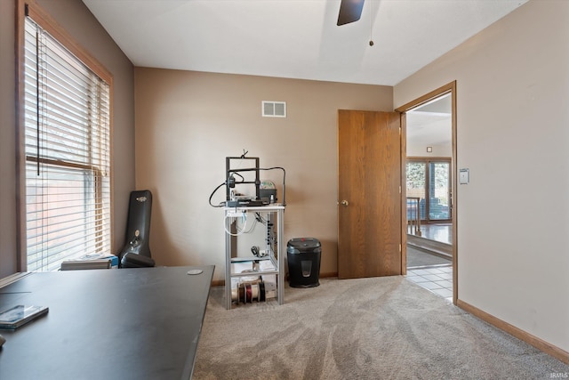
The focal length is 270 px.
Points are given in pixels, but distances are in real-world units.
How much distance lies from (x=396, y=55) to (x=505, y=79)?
1.03 m

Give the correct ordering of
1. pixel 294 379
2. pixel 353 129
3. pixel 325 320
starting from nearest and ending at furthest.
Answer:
pixel 294 379
pixel 325 320
pixel 353 129

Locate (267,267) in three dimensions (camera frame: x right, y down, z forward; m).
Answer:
(-0.18, 0.82, 2.87)

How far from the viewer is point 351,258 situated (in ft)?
11.3

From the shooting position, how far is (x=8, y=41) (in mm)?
1362

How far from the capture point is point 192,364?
0.63 m

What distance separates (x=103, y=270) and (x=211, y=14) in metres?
2.01

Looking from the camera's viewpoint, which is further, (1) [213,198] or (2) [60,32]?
(1) [213,198]

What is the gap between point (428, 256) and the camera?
15.2 ft

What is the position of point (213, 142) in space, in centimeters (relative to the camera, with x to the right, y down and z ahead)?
(-84, -56, 322)

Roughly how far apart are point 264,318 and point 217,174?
167cm

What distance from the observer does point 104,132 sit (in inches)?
95.5

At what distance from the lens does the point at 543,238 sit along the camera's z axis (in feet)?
6.34

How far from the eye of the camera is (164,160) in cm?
312

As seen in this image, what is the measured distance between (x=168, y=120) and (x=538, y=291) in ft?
12.2

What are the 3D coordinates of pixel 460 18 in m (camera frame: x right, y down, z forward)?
(1.44, -1.40, 2.20)

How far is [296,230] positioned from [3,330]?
283 cm

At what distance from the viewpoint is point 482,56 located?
7.81ft

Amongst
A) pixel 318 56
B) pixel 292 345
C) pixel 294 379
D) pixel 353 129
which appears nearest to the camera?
pixel 294 379

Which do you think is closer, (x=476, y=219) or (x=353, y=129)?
(x=476, y=219)

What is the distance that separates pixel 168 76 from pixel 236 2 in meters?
1.48

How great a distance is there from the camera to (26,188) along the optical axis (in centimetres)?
148

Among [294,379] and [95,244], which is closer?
[294,379]
